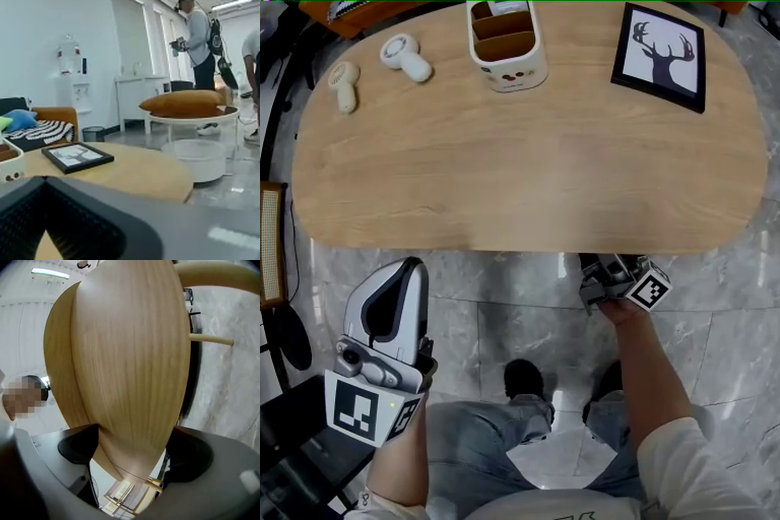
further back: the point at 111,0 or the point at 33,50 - the point at 111,0
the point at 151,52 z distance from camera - 3.90 metres
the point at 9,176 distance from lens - 0.30 metres
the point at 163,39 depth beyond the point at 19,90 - 3.05 metres
